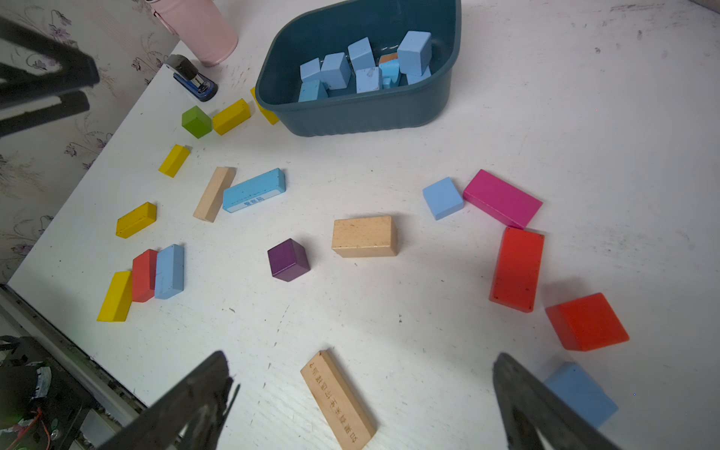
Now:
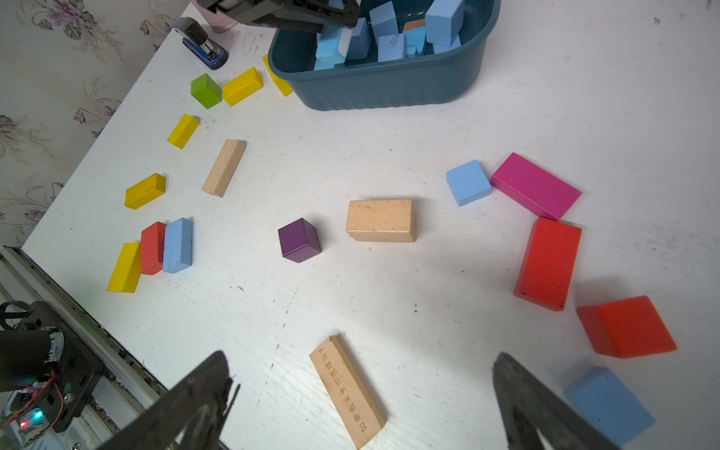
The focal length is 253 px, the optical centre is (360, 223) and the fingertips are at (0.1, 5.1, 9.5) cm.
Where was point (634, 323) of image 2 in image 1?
[593, 318]
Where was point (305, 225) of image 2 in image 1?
[293, 245]
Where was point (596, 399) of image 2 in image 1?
[566, 392]
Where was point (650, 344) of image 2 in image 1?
[607, 336]
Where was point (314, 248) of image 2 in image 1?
[303, 267]
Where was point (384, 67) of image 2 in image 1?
[362, 98]
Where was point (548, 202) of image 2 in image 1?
[514, 212]
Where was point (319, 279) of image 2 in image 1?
[308, 297]
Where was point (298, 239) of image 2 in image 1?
[287, 258]
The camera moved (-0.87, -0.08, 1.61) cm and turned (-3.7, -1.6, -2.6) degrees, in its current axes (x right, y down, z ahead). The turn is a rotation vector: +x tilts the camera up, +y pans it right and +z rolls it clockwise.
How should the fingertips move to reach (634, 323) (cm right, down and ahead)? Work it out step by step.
In image 1: (593, 318)
Lens distortion: small
Without the rotation = (593, 318) rotated by (3.7, 1.6, 2.6) degrees = (596, 313)
Parallax in x = 596 - 634 = -38 px
Pixels from centre = 596 - 360 = 236 px
Depth = (focal length × move right - pixels from centre × move ahead) / parallax = (253 × (-0.87) - 236 × 1.61) / (-38) = (-220.11 - 379.96) / (-38) = -600.07 / (-38) = 15.8 cm
Right of the camera ≈ 17.1 cm
Down from the camera ≈ 5.8 cm
Offset = (right, down, depth) - fingertips = (17.1, 5.8, 15.8) - (0.1, 5.1, 9.5) = (17.0, 0.7, 6.3) cm
Would closing now pinch that exact spot? no
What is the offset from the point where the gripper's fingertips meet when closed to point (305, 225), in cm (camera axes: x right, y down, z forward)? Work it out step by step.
In image 1: (293, 245)
Lens distortion: small
Without the rotation = (293, 245) rotated by (3.7, 1.6, 2.6) degrees = (300, 226)
Parallax in x = 300 - 305 = -5 px, too small to triangulate
Estimated depth ≈ 25.0 cm
Right of the camera = (x - centre x) × depth / focal length = (305 - 360) × 25.0 / 253 = -5.4 cm
Down from the camera = (y - centre y) × depth / focal length = (225 - 223) × 25.0 / 253 = 0.2 cm
Offset = (right, down, depth) - fingertips = (-5.4, 0.2, 25.0) - (0.1, 5.1, 9.5) = (-5.5, -4.9, 15.5) cm
Would closing now pinch that exact spot? no
